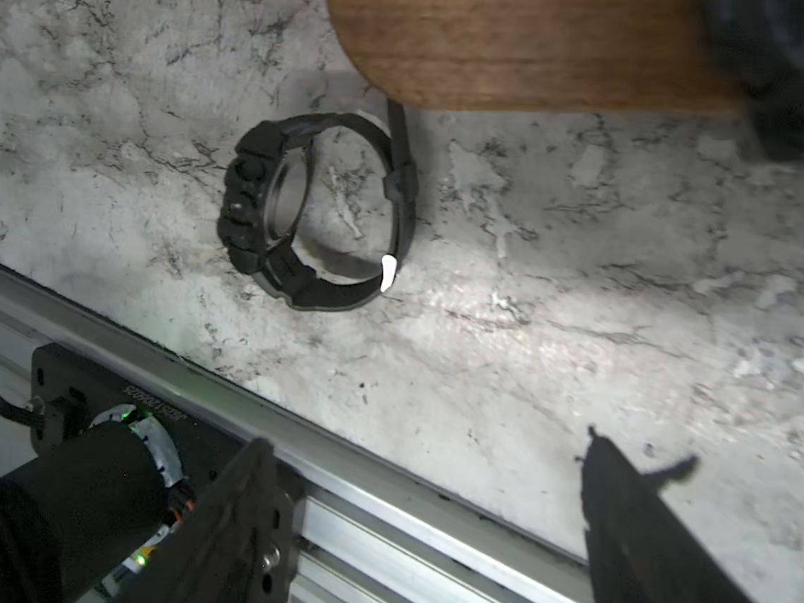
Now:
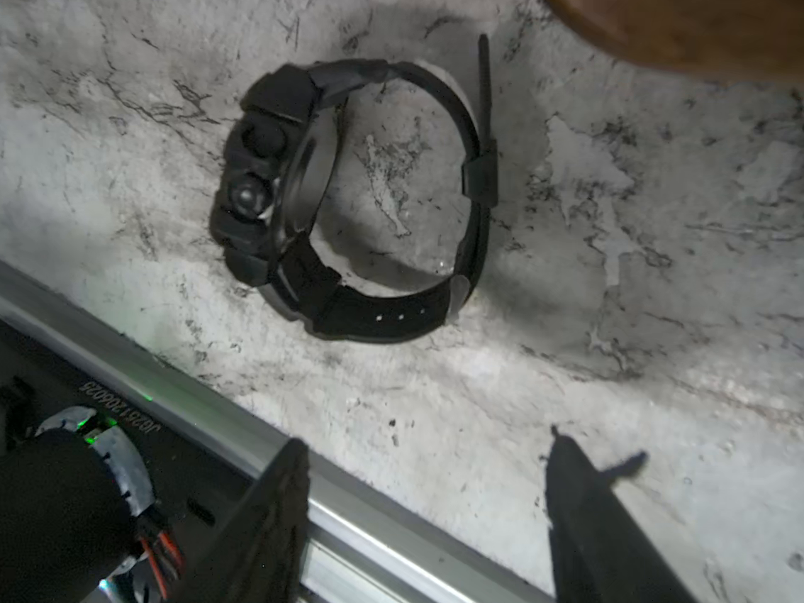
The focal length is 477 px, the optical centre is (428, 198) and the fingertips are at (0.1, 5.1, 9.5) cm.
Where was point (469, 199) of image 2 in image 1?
[391, 201]
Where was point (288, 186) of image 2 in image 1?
[269, 200]
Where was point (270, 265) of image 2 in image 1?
[259, 258]
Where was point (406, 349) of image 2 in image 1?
[367, 324]
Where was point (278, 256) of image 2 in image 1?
[265, 252]
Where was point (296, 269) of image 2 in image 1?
[280, 264]
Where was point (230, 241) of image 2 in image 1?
[230, 240]
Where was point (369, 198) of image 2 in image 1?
[334, 213]
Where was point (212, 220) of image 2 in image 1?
[220, 237]
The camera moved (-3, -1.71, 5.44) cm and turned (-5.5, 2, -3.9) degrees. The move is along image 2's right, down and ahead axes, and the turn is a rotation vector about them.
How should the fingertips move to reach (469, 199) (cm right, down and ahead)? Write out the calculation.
In image 1: (391, 201)
Lens distortion: small
With the camera's turn undone = (391, 201) rotated by (5.5, -2, 3.9) degrees = (375, 152)
Shift in x = 375 - 469 = -94 px
Pixels from centre = 375 - 428 = -53 px
Depth = (focal length × move right - pixels from centre × move ahead) / shift = (477 × (-3) - (-53) × 5.44) / (-94) = (-1431 - (-288.32)) / (-94) = -1142.68 / (-94) = 12.2 cm
Right of the camera = (x - centre x) × depth / focal length = (469 - 428) × 12.2 / 477 = 1.0 cm
Down from the camera = (y - centre y) × depth / focal length = (199 - 198) × 12.2 / 477 = 0.0 cm
Offset = (right, down, depth) - fingertips = (1.0, 0.0, 12.2) - (0.1, 5.1, 9.5) = (0.9, -5.1, 2.7) cm
If I closed now, would that point be between the fingertips? no
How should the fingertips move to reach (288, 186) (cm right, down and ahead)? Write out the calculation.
In image 1: (269, 200)
Lens distortion: small
With the camera's turn undone = (269, 200) rotated by (5.5, -2, 3.9) degrees = (251, 142)
Shift in y = 142 - 186 = -44 px
Pixels from centre = 142 - 198 = -56 px
Depth = (focal length × move down - pixels from centre × move ahead) / shift = (477 × (-1.71) - (-56) × 5.44) / (-44) = (-815.67 - (-304.64)) / (-44) = -511.03 / (-44) = 11.6 cm
Right of the camera = (x - centre x) × depth / focal length = (288 - 428) × 11.6 / 477 = -3.4 cm
Down from the camera = (y - centre y) × depth / focal length = (186 - 198) × 11.6 / 477 = -0.3 cm
Offset = (right, down, depth) - fingertips = (-3.4, -0.3, 11.6) - (0.1, 5.1, 9.5) = (-3.5, -5.4, 2.1) cm
If I closed now, would that point be between the fingertips? no
